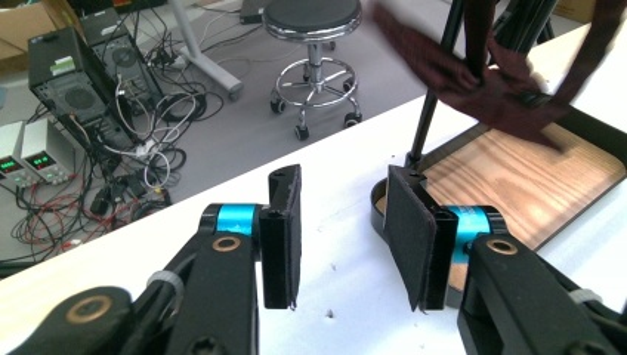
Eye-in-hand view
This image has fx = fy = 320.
how far is the tray at (518, 178) from the strap at (502, 95) in real life
Answer in mm. Digits only.
112
Estimate the camera's range to the tray at (518, 178). Answer in mm. Digits only.
253
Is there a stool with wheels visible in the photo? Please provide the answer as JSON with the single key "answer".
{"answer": "yes"}
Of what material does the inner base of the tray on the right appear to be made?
It appears to be made of wood or a wood-effect material.
Compute the depth of the point at (229, 86) in camera coordinates. Answer in mm. Digits only.
1396
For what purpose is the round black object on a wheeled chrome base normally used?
It is normally used for a person to sit on.
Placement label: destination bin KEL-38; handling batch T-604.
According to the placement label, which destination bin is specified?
Bin KEL-38
